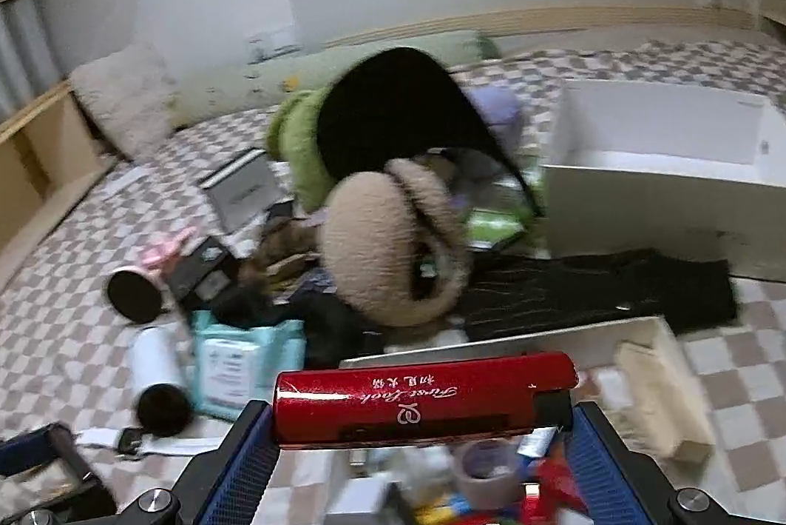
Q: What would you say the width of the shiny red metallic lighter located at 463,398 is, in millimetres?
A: The shiny red metallic lighter located at 463,398: about 20 mm.
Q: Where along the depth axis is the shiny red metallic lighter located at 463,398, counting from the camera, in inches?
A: 4.3 in from the camera.
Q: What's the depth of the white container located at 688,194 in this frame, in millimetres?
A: Somewhere near 370 mm.
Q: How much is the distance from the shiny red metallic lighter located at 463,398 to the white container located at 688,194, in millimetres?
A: Straight line: 370 mm.
